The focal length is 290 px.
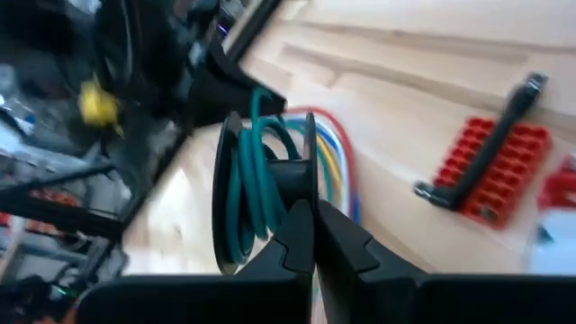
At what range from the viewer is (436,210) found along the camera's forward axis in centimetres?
20.4

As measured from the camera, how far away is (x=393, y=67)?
0.294m

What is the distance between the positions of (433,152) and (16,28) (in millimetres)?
278

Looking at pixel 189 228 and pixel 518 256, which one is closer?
pixel 518 256

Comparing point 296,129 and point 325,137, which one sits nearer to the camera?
point 325,137

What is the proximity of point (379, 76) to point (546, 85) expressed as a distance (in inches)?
5.60

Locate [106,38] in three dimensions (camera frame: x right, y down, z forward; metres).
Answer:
(-0.118, -0.079, 0.189)

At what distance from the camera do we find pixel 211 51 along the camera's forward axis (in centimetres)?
22.1

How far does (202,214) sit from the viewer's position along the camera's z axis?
0.442 meters

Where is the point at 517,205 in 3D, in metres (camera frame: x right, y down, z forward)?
(0.135, 0.027, 0.170)

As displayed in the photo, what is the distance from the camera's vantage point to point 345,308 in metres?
0.067

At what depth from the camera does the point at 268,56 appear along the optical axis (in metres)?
0.525

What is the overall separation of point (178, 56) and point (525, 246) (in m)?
0.254

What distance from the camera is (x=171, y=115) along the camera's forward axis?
20.8 centimetres

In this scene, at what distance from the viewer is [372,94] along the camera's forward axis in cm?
29.9

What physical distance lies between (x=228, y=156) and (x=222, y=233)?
0.030 meters

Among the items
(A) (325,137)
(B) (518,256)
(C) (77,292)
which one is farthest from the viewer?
(C) (77,292)

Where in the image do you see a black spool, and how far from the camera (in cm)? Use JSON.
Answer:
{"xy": [290, 175], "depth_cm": 11.6}
